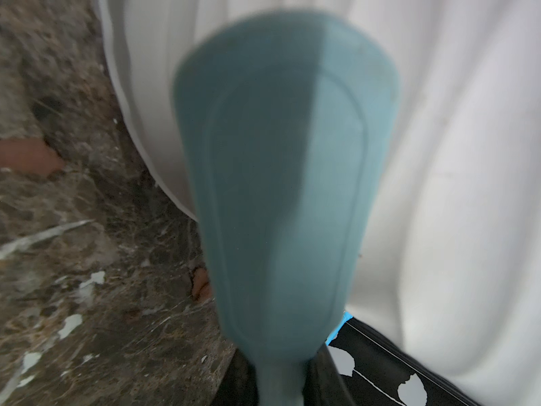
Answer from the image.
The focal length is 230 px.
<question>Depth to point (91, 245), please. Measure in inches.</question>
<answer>Roughly 4.7 in from the viewpoint.</answer>
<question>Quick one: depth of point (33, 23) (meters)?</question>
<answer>Point (33, 23) sits about 0.085 m away.</answer>
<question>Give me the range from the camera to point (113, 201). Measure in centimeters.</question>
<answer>12.1 cm from the camera.</answer>
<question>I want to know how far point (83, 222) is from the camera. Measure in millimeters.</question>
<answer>115 mm or so.</answer>
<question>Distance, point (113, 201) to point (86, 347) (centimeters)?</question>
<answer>Roughly 8.4 cm in a straight line.</answer>
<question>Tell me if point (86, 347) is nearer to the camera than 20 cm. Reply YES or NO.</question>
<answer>YES</answer>
